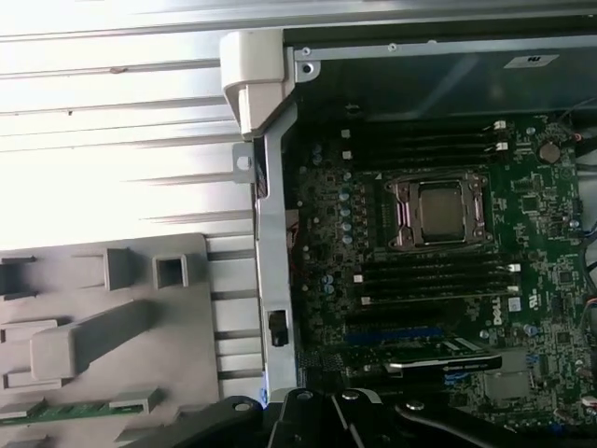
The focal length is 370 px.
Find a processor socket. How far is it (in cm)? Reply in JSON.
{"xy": [438, 204], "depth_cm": 35.2}
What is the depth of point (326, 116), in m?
0.336
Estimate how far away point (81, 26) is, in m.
0.378
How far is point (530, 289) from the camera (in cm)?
35.9
